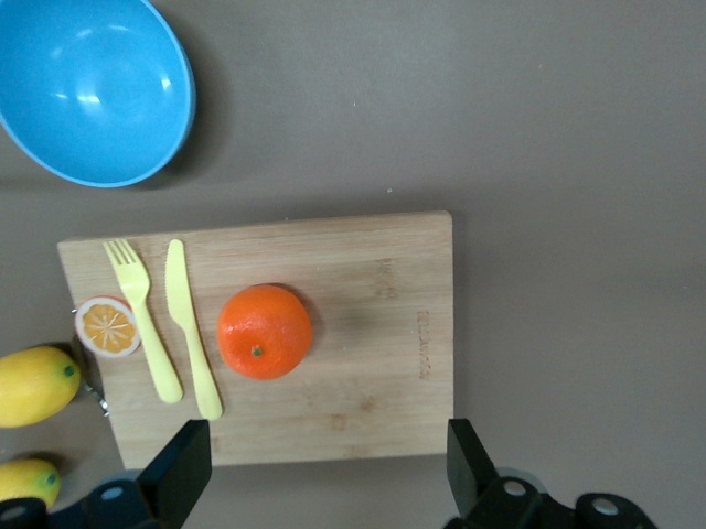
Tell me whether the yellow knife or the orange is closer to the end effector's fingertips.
The orange.
